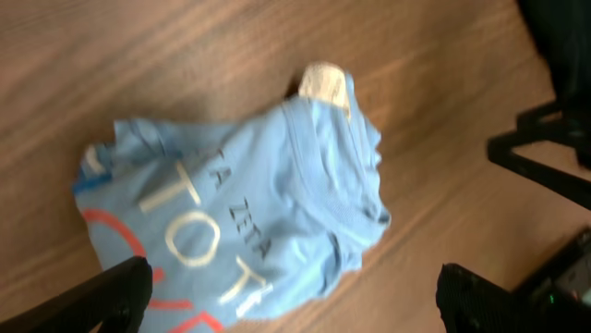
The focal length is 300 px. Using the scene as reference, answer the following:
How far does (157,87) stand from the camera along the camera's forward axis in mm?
222

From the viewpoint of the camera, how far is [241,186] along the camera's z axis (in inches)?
7.88

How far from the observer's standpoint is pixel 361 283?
0.325 meters

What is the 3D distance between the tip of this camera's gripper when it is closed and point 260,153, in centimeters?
11.9

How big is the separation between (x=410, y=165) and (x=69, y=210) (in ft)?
1.006

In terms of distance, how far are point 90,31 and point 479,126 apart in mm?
382

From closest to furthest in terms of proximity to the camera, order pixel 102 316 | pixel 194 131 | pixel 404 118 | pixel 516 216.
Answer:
pixel 102 316, pixel 194 131, pixel 404 118, pixel 516 216

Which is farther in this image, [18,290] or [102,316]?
[18,290]

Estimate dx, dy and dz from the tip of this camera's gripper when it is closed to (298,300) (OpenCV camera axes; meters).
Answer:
(0.002, 0.076, 0.153)

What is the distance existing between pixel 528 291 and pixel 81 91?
1.853ft

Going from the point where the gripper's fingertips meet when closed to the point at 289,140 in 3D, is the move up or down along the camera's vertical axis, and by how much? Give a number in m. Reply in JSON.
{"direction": "up", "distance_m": 0.053}

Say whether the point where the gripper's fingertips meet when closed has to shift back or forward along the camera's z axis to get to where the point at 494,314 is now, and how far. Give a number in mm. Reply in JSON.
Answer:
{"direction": "back", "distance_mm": 27}

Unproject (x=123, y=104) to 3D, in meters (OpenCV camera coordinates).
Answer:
(-0.126, -0.046, 0.217)

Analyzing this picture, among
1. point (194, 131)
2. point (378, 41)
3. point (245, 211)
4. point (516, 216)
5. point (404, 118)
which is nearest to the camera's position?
point (245, 211)

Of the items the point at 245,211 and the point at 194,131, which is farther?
the point at 194,131

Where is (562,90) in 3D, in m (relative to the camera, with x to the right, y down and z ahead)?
(0.336, -0.097, 0.375)

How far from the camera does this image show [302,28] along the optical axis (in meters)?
0.253

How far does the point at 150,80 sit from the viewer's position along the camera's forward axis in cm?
22.0

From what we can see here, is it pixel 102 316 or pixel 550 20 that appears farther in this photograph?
pixel 550 20

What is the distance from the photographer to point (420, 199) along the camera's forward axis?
33.3cm

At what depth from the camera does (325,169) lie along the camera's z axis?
0.741 feet

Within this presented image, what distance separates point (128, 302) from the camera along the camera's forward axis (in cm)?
8.4

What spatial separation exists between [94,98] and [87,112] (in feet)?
0.036

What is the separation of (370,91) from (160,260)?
0.743 feet

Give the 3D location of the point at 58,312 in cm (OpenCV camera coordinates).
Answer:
(-4.9, 3.0, 6.1)

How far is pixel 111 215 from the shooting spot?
17.7 cm

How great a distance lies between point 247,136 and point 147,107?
8.5 centimetres
